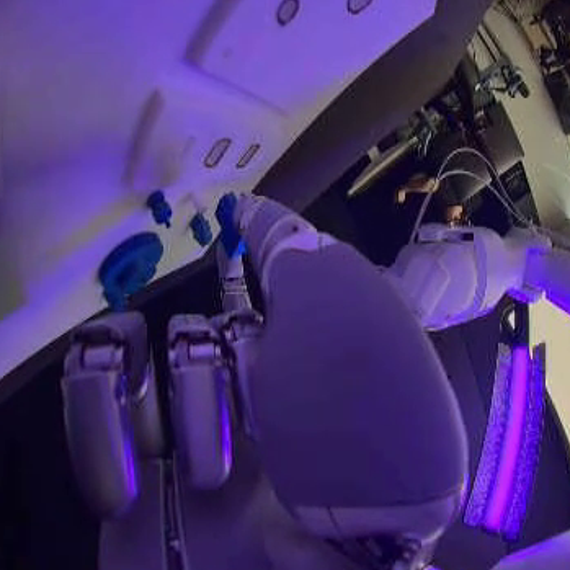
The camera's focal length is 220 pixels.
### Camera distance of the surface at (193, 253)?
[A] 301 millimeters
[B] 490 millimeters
[A]

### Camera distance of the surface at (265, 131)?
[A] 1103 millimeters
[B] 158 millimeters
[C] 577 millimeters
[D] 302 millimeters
[B]

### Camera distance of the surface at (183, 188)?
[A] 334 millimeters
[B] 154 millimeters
[B]

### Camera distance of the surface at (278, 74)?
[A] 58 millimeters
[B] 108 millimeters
[B]

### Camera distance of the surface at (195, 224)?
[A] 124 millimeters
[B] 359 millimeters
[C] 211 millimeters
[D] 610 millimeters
[C]

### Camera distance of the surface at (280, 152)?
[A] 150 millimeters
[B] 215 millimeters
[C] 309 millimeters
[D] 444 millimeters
[B]

